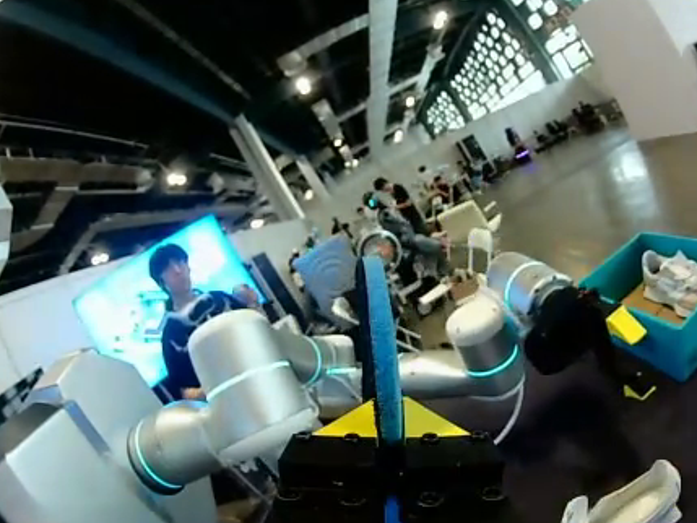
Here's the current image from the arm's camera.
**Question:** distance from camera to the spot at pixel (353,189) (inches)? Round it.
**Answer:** around 311 inches

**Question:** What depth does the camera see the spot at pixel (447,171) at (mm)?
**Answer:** around 7445 millimetres

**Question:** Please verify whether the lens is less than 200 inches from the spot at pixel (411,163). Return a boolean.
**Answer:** false

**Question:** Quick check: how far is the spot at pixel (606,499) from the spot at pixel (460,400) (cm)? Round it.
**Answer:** around 58 centimetres

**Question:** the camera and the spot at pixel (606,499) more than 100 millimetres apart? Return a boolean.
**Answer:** true

